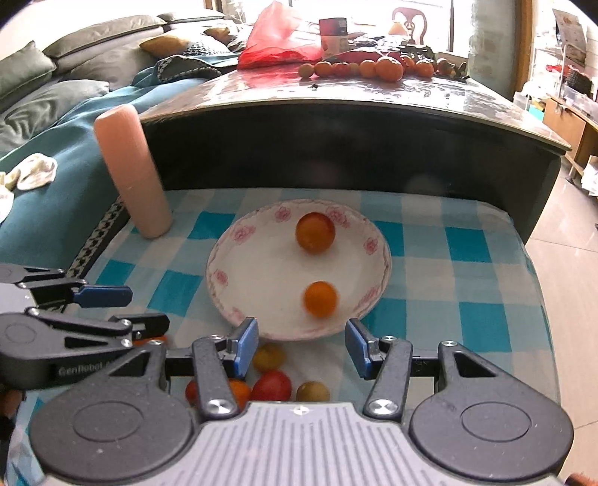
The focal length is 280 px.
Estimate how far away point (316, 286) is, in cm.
23.9
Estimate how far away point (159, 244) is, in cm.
34.9
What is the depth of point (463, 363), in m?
0.075
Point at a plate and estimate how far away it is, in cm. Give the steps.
Pixel: (377, 239)
Edges: (205, 270), (391, 270)
Apparent span = 391 - 205 = 186 px
Physical span ≈ 17.9 cm
Distance from the camera = focal length × physical span / apparent span = 280 × 17.9 / 186 = 26.9 cm
